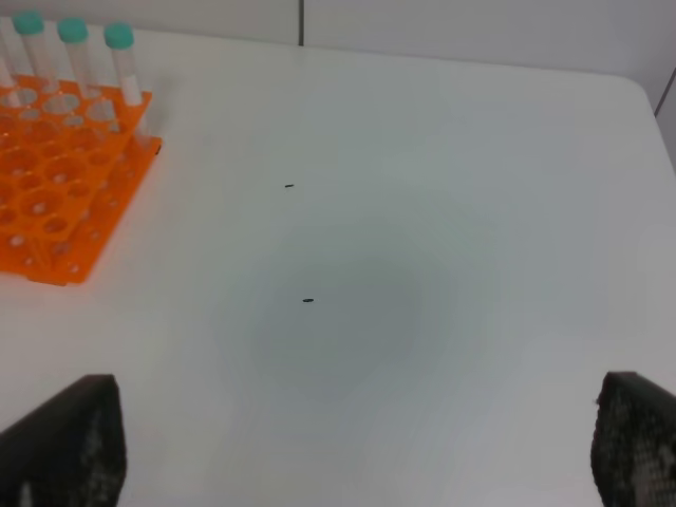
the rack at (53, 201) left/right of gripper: left
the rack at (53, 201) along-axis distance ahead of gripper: 328 millimetres
